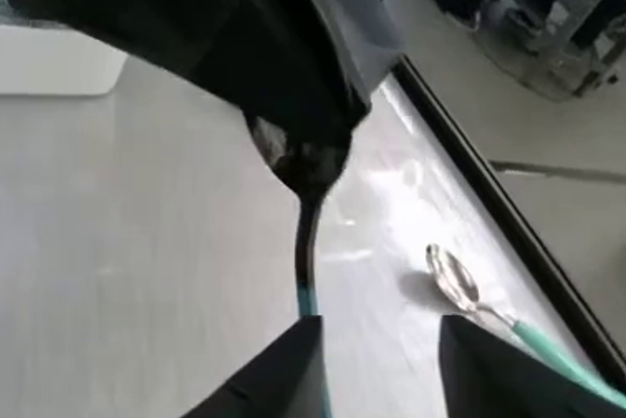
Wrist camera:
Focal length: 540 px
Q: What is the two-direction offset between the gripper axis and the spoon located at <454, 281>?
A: Right by 2.8 inches, down by 4.0 inches
